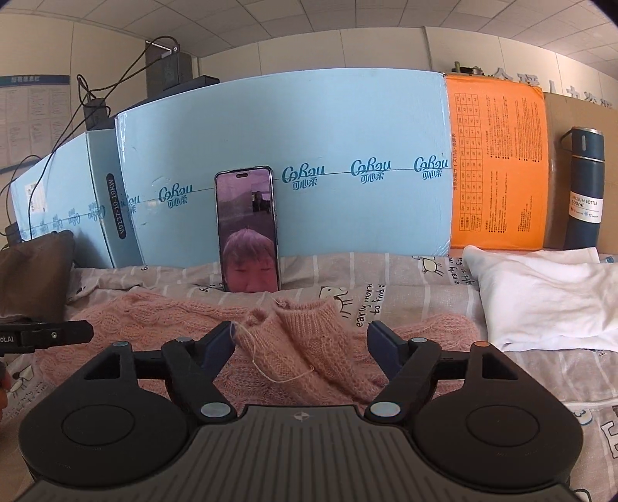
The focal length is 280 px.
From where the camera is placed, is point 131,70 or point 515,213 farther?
point 131,70

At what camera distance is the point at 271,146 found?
34.5cm

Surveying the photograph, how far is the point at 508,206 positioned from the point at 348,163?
0.290m

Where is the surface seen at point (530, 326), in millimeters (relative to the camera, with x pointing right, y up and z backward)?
(209, -62, -193)

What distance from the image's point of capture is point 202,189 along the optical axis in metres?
0.364

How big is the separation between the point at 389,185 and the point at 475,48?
4431 mm

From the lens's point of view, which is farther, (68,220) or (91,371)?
(68,220)

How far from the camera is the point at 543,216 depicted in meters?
0.360

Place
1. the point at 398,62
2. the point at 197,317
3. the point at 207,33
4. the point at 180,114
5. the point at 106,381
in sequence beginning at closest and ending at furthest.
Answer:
the point at 106,381, the point at 197,317, the point at 180,114, the point at 207,33, the point at 398,62

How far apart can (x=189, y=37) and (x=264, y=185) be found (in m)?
3.960

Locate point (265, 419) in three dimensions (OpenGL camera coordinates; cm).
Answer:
(-0.7, -3.4, -5.3)

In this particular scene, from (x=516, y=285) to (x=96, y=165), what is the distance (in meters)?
0.604

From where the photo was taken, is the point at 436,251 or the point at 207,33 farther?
the point at 207,33

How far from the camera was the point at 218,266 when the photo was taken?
0.394 m

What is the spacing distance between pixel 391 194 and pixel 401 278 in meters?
0.115

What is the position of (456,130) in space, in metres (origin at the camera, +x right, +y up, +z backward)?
(0.248, 0.200, -0.375)

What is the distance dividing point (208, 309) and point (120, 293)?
0.732 feet

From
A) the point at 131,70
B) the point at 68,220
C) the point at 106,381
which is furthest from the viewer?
the point at 131,70

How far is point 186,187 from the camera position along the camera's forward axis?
14.27 inches

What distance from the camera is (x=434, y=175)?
357mm

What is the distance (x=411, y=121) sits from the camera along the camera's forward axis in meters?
0.332

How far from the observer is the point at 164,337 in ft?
0.689

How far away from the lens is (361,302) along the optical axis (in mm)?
283
